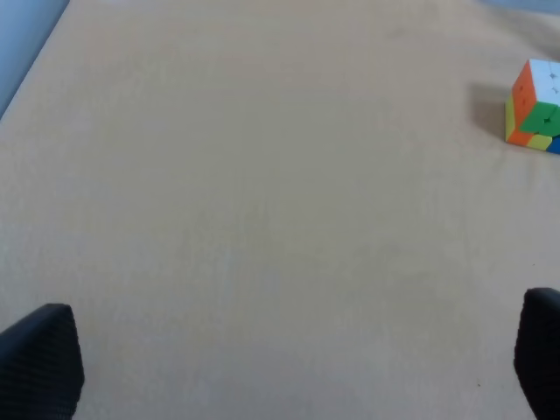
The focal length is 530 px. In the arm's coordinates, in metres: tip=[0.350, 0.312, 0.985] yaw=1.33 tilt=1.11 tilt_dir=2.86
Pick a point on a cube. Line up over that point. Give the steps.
Cube: at (536, 107)
Where the gripper would land: below the picture
Offset right in the picture ~ 0.224 m
Offset up in the picture ~ 0.291 m
Picture right, in the arm's axes = (cos(yaw), sin(yaw)) = (cos(1.33), sin(1.33)) = (0.238, 0.971)
Picture up, in the arm's axes = (-sin(yaw), cos(yaw)) = (-0.971, 0.238)
Move = offset right * picture right + offset up * picture up = 0.224 * (0.238, 0.971) + 0.291 * (-0.971, 0.238) = (-0.229, 0.287) m
Goal = tip + move = (0.350, 0.312) + (-0.229, 0.287) = (0.121, 0.599) m
Length of the move = sqrt((-0.229)**2 + 0.287**2) = 0.367 m
Lined up to begin with (within 0.02 m)? 0.367 >= 0.02, so no
